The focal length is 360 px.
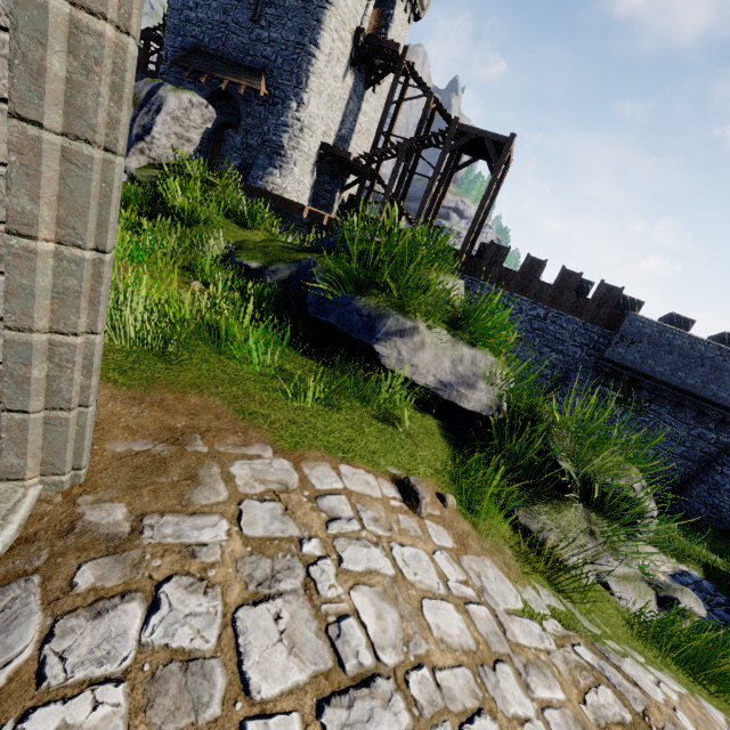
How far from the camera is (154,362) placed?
9.77ft

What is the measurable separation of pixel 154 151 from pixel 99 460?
10.7 meters

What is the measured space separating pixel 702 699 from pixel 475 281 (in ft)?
65.5

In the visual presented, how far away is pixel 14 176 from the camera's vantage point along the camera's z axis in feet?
3.86

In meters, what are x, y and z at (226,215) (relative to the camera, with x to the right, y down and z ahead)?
(-3.61, -3.90, 9.50)

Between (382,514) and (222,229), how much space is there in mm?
7785

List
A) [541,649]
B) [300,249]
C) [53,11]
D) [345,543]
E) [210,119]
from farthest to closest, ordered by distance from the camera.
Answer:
[210,119] → [300,249] → [541,649] → [345,543] → [53,11]

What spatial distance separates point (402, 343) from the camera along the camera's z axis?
412cm

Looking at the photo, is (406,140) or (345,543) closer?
(345,543)

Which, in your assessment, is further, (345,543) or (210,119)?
(210,119)

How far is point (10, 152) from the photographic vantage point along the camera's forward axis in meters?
1.15

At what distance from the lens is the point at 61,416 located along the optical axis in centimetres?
159

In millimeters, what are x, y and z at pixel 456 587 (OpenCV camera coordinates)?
(578, 1404, 2299)

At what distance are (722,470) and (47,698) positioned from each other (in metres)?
25.8

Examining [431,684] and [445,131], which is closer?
[431,684]

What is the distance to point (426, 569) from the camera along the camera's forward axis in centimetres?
226

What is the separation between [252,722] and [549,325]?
869 inches

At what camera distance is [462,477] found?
385cm

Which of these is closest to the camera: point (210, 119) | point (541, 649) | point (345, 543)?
point (345, 543)

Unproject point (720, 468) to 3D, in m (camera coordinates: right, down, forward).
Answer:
(17.84, 5.18, 18.33)

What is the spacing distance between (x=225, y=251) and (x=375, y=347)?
4696 mm

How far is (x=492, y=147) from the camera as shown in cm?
1839

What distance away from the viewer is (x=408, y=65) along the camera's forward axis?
811 inches
